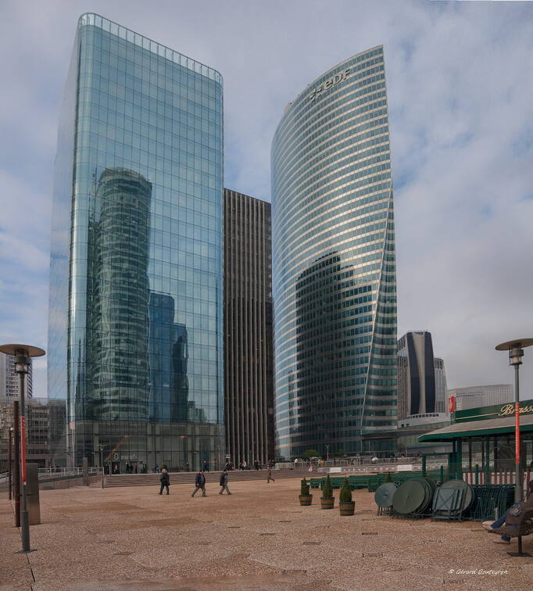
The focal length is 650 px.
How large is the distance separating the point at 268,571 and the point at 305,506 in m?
15.2

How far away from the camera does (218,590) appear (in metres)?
11.5

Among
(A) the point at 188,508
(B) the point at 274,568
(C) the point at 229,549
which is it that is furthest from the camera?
(A) the point at 188,508

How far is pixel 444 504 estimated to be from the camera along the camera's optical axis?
804 inches

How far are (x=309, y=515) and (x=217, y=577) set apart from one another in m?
11.7

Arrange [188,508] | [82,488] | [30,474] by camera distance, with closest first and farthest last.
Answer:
1. [30,474]
2. [188,508]
3. [82,488]

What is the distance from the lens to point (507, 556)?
45.4 feet

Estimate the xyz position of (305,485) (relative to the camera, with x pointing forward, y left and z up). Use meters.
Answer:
(28.77, -1.72, -8.42)

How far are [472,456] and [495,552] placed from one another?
1374 centimetres

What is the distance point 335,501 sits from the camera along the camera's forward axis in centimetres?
3127

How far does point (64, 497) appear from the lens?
137ft

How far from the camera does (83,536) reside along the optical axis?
19.4 m

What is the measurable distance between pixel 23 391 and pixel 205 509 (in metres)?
12.4

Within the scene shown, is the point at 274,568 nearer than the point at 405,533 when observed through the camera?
Yes

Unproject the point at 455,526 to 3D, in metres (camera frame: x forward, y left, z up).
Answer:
(19.03, -5.55, -6.79)

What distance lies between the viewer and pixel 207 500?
112 ft

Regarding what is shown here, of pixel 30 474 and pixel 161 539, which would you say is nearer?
pixel 161 539

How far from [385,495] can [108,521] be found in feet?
33.7

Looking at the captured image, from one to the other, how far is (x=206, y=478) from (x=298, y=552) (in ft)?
184

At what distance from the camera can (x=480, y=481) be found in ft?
79.9

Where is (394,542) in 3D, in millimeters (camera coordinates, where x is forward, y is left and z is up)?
(16312, -3218, -6210)

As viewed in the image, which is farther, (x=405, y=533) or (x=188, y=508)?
(x=188, y=508)

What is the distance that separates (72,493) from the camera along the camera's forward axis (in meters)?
47.2
